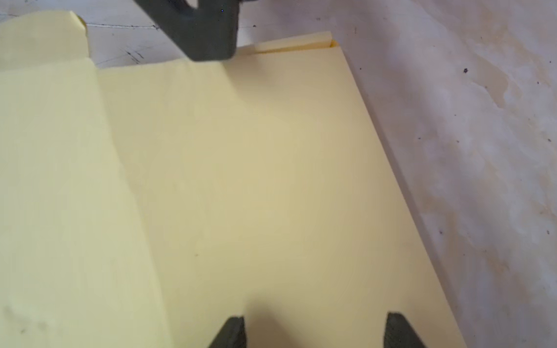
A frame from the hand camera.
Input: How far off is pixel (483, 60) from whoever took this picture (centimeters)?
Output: 22.9
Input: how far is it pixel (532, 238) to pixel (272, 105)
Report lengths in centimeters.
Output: 18.9
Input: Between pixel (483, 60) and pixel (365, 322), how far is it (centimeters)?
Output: 21.0
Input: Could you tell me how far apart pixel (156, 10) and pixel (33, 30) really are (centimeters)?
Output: 4.6
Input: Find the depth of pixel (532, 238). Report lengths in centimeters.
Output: 19.8
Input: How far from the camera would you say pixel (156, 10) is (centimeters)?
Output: 9.6
